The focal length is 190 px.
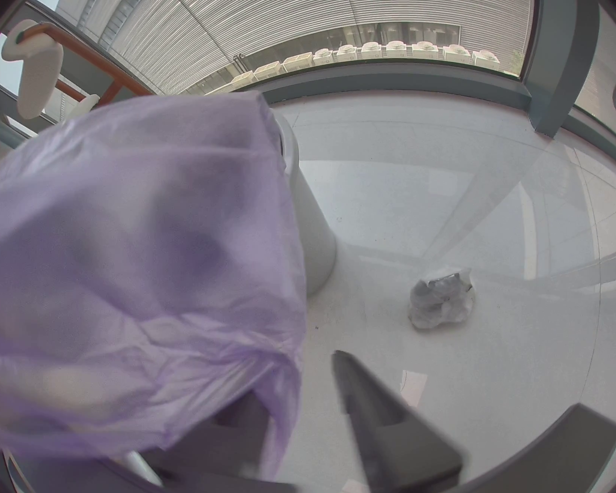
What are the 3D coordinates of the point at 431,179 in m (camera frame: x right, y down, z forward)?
(0.231, -0.129, 0.319)

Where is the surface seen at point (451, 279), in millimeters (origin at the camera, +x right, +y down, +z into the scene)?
(161, 36, 183)

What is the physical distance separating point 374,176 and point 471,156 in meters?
0.213

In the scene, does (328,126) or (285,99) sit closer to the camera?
(328,126)

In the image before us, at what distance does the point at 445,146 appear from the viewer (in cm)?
32.4

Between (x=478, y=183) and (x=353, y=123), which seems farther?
(x=353, y=123)

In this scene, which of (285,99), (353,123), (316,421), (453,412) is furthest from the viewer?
(285,99)

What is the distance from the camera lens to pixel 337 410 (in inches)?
10.31

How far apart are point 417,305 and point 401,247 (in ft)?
0.366

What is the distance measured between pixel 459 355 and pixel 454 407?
0.287 feet

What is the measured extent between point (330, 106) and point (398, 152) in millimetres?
258

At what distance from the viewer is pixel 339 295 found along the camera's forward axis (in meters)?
0.323

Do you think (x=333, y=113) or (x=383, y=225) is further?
(x=333, y=113)

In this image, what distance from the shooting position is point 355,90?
461mm

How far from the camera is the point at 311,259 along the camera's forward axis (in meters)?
0.268

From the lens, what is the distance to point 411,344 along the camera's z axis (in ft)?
0.841

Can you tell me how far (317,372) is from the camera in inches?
11.59

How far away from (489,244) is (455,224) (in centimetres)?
6.9

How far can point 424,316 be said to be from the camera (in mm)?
234

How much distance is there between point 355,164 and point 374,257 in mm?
203

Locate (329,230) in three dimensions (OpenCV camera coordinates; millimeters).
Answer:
(35, -27, 320)

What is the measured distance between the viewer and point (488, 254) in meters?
0.246

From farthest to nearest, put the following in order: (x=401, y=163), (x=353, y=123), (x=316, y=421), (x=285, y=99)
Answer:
(x=285, y=99)
(x=353, y=123)
(x=401, y=163)
(x=316, y=421)
